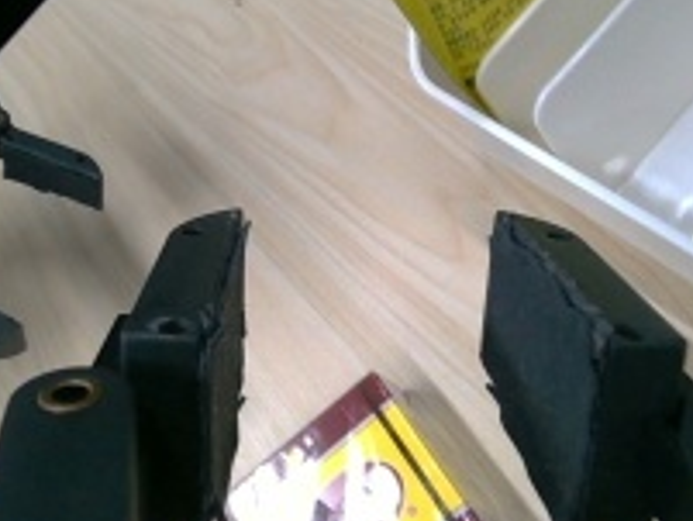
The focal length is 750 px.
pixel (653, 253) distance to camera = 22.0 cm
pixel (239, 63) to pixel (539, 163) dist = 18.8 cm
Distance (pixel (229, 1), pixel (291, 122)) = 9.7 cm
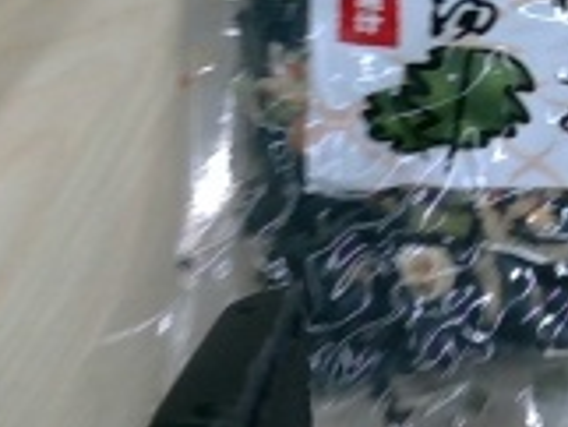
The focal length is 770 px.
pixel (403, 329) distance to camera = 13.9 cm
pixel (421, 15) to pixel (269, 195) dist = 5.3 cm
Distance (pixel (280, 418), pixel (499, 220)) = 7.8 cm
